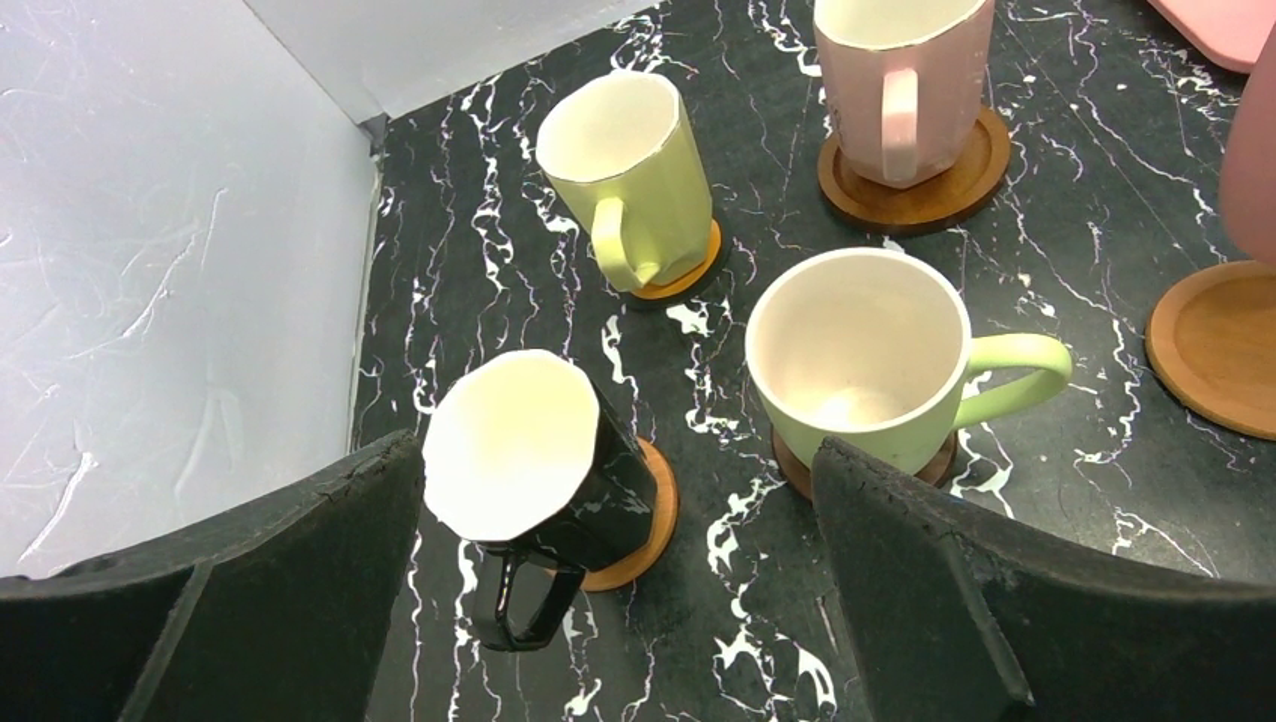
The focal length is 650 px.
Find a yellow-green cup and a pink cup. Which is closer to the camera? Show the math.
Yellow-green cup: at (617, 157), depth ≈ 35.3 cm
Pink cup: at (906, 48), depth ≈ 29.3 cm
Comparison: 29.3 < 35.3
Closer: pink cup
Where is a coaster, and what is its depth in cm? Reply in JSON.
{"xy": [1212, 342], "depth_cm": 29.2}
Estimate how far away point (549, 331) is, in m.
0.447
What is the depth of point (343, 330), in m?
0.532
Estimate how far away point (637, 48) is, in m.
0.569
